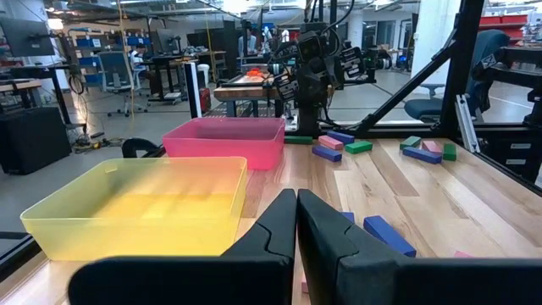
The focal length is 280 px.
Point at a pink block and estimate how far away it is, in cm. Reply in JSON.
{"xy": [326, 140], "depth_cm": 69.1}
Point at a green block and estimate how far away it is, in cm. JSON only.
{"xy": [360, 146], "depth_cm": 64.1}
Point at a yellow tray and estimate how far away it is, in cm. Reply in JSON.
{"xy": [147, 207], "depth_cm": 45.5}
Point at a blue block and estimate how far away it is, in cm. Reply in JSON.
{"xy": [377, 227], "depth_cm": 36.0}
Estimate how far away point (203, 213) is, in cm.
43.5
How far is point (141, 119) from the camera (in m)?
4.28
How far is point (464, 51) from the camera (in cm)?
63.5
